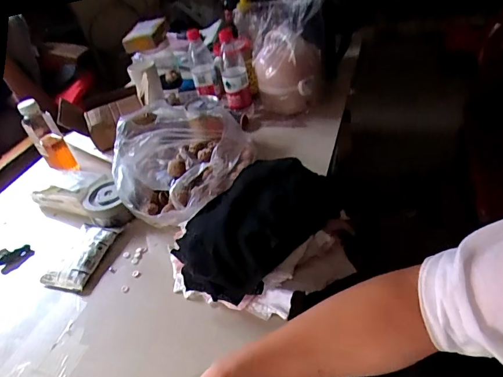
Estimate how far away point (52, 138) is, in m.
0.83
